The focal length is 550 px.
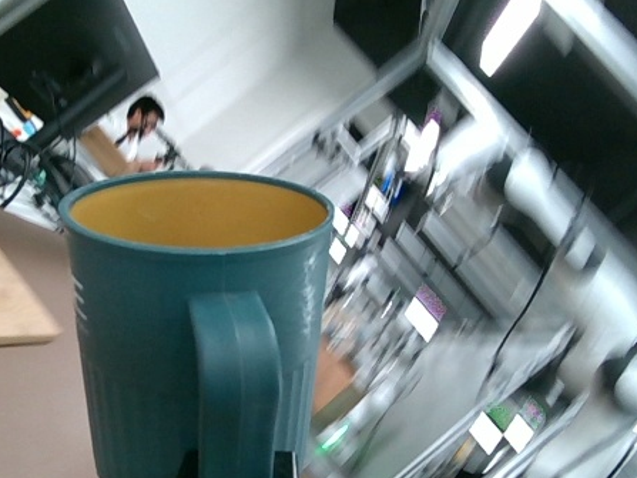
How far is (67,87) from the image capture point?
1.21 meters

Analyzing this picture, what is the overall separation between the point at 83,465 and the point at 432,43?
1639 millimetres

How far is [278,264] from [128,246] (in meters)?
0.04

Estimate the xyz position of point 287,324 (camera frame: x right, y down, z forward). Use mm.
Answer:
(-8, 22, 139)

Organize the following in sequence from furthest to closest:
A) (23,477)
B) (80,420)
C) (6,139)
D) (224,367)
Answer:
1. (6,139)
2. (80,420)
3. (23,477)
4. (224,367)

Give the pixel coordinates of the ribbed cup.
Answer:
(187, 340)

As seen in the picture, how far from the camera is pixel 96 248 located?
0.13 metres

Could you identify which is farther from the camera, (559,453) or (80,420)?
(559,453)

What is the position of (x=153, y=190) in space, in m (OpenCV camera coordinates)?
(-0.056, -0.016, 0.185)

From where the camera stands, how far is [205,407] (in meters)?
0.11

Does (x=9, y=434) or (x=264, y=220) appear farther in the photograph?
(x=9, y=434)

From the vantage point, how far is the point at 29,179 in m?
1.10

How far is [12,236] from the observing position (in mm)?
846

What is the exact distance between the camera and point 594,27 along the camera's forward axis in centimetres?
128.8

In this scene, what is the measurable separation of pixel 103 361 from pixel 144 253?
0.04 metres

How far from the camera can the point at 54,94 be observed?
47.38 inches

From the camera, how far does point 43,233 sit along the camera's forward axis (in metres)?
1.00

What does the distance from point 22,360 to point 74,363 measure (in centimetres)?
12.8
